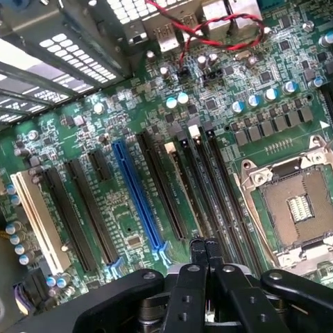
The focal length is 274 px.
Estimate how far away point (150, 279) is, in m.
0.101
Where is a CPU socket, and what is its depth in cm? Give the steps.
Location: (301, 205)
Edge pixels: (283, 161), (316, 257)
Span in pixels = √((316 − 283)² + (257 − 161)²) = 102 px
Real span ≈ 8.0 cm
Depth = focal length × real span / span in pixels = 274 × 8.0 / 102 = 21.5 cm
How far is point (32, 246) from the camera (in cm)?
22.8
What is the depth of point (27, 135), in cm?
21.9
